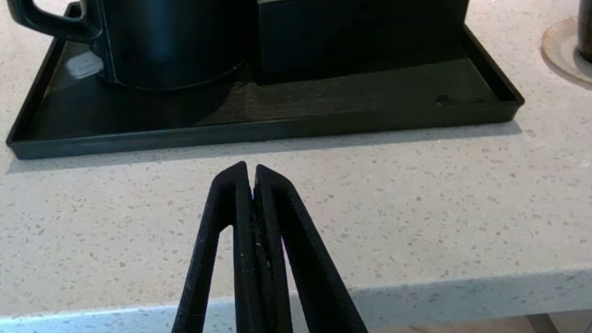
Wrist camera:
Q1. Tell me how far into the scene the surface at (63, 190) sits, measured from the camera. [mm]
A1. I'd estimate 340 millimetres.

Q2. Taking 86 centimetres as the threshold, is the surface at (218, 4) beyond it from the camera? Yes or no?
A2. no

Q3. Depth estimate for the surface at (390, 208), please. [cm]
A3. The camera is 33.0 centimetres from the surface at (390, 208).

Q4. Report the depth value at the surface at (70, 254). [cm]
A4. Close to 29.7 centimetres.

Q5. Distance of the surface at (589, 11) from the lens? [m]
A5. About 0.434 metres from the camera.

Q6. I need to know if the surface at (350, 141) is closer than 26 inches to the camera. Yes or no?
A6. yes

